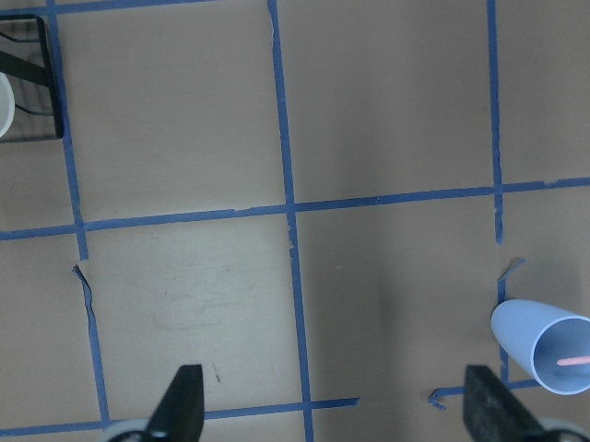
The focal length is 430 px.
How far is it, along the gripper's heading, from the fingertips to the blue cup at (x=539, y=333)? Reply in plain English.
Answer: Estimated 240 mm.
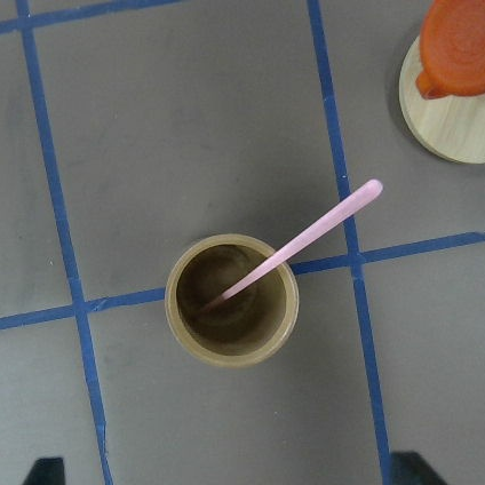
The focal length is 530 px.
How far is it, along the gripper's heading, from the fingertips to the orange cup? Reply in plain English.
Answer: Estimated 149 mm.
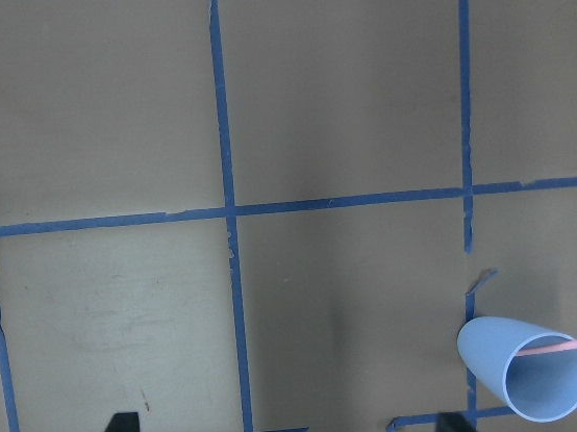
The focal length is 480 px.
How far is it, along the gripper's heading, from the fingertips to the blue cup? Reply in plain English.
Answer: Estimated 284 mm.
